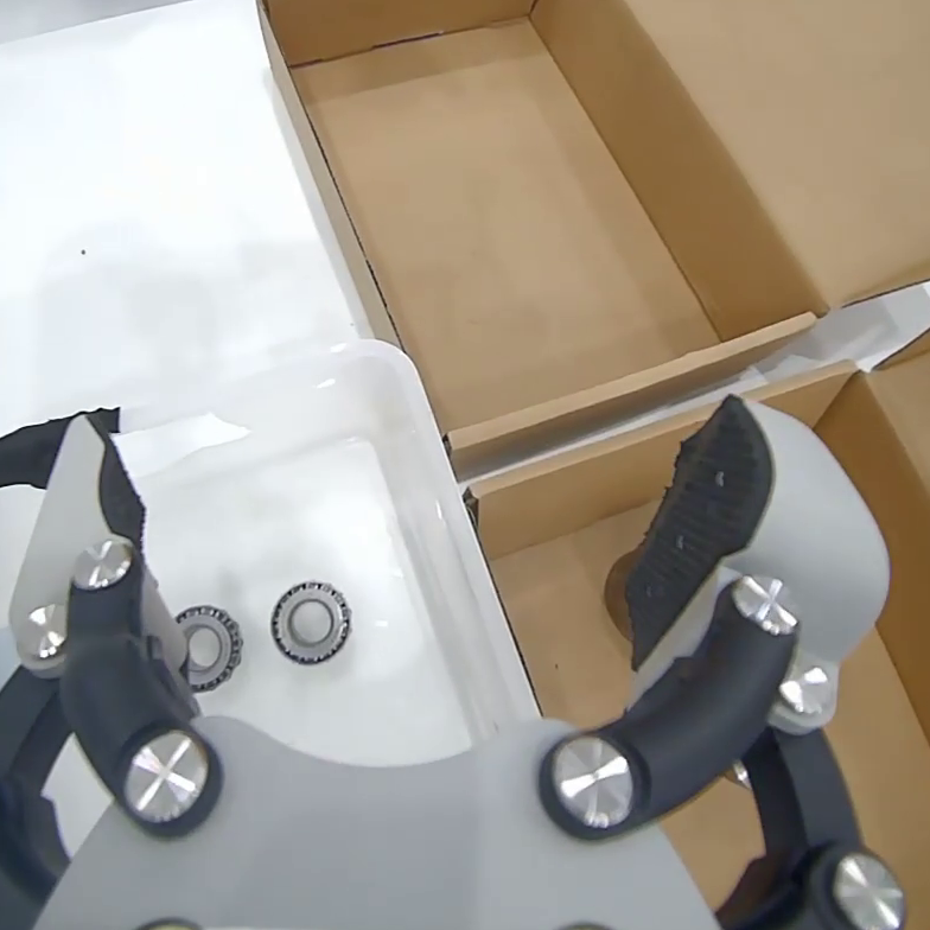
Question: Does the bearings stretch wider than 0.02 m? Answer in JSON.
Answer: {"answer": true}

Question: Guess how far the bearings is from the lens. Measure in m. Answer in JSON.
Answer: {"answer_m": 0.275}

